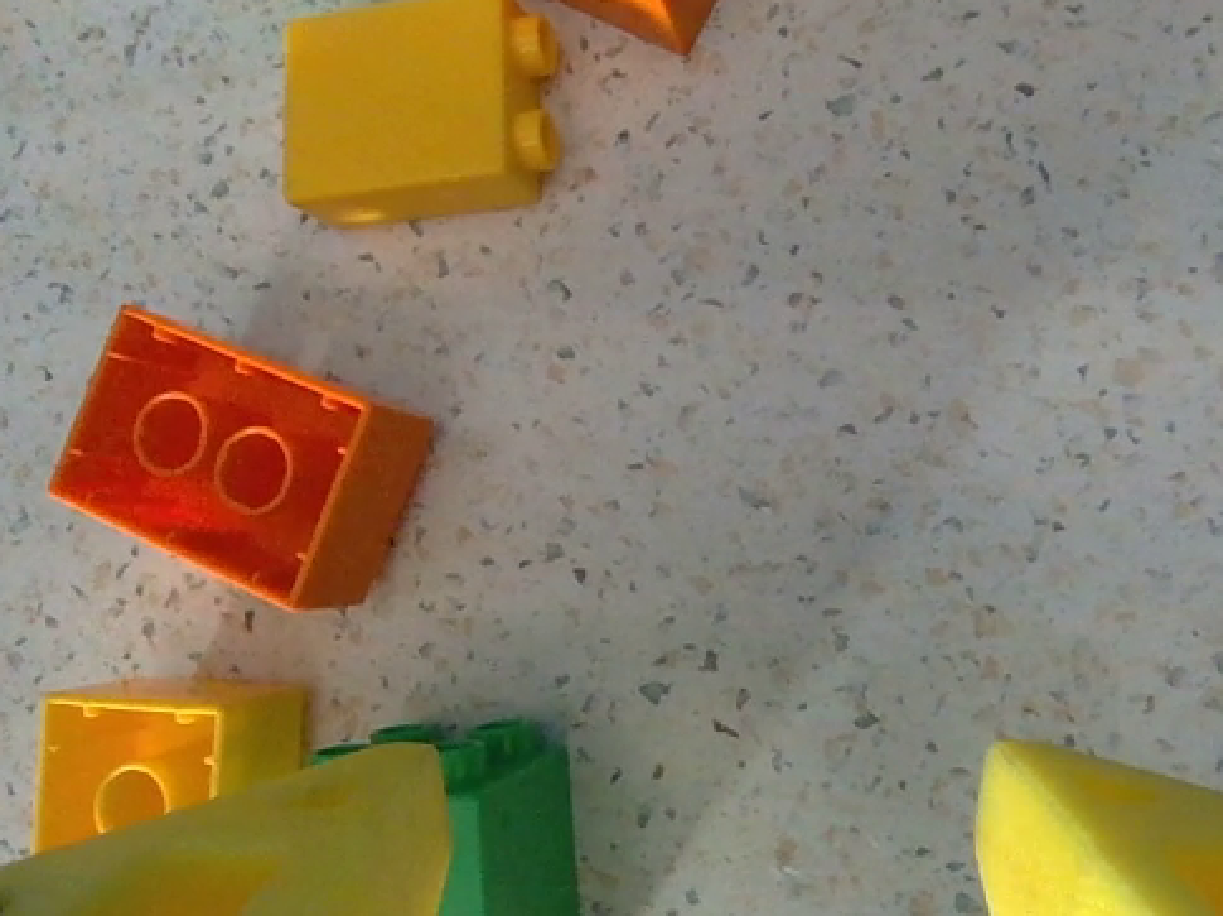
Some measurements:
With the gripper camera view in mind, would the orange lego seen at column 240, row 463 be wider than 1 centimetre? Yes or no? yes
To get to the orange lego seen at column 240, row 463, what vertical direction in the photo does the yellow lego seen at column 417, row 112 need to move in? down
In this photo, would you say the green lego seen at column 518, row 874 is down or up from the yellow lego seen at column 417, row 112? down
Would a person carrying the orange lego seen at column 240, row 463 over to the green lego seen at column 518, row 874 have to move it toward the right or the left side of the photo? right
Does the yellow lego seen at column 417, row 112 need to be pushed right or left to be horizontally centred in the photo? right
